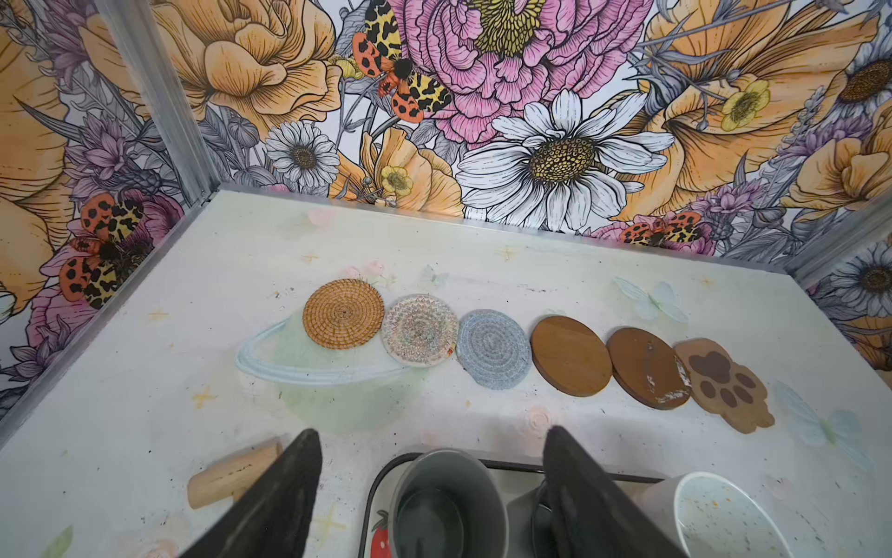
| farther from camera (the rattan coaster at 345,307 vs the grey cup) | the rattan coaster |
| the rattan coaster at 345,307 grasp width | 10.6 centimetres |
